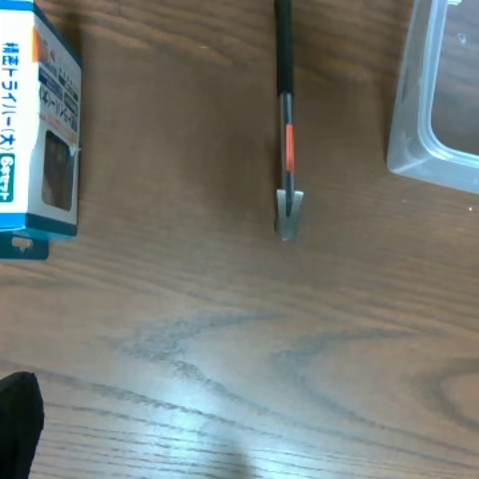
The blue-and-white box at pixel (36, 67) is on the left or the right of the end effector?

Left

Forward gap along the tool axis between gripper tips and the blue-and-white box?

~7.5 inches

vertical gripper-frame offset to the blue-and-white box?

2.1 inches up

